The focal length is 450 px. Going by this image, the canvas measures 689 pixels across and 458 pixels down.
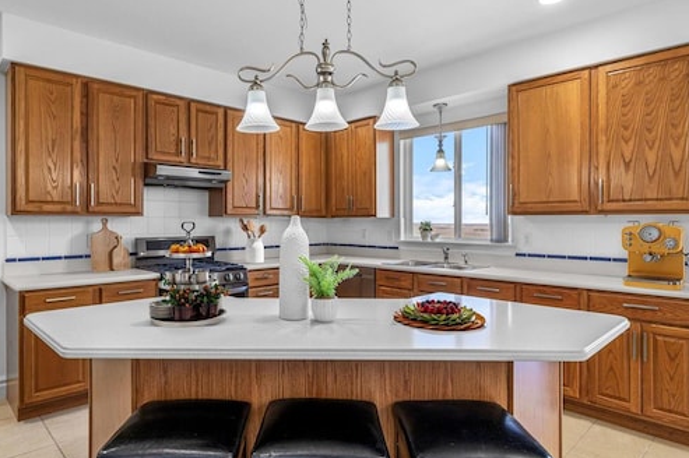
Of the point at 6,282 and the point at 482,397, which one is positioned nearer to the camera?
the point at 482,397

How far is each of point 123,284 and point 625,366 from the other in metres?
3.43

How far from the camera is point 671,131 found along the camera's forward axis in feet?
9.97

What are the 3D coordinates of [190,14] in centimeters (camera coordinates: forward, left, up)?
(307, 108, 150)

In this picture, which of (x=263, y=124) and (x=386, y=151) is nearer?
(x=263, y=124)

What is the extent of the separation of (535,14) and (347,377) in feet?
9.29

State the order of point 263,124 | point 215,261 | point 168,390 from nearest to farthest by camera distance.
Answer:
1. point 168,390
2. point 263,124
3. point 215,261

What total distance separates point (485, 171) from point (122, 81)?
10.9 feet

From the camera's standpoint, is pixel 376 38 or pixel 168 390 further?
pixel 376 38

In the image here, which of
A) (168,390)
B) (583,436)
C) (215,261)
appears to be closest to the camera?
(168,390)

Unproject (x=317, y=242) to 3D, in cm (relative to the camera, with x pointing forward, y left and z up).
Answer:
(557, 34, -16)

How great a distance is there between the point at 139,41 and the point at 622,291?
153 inches

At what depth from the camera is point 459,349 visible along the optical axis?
4.96 feet

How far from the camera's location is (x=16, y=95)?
2.97 meters

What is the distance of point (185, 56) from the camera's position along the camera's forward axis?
384 cm

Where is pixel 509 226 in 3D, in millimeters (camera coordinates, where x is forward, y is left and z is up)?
(4227, -1476, 21)

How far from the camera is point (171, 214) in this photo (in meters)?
4.14

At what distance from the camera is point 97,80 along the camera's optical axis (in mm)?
3381

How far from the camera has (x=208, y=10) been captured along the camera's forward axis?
119 inches

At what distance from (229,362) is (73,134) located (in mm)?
2513

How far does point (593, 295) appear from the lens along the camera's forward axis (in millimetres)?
3102

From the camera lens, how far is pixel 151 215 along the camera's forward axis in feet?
13.1

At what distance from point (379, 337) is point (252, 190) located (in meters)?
3.10
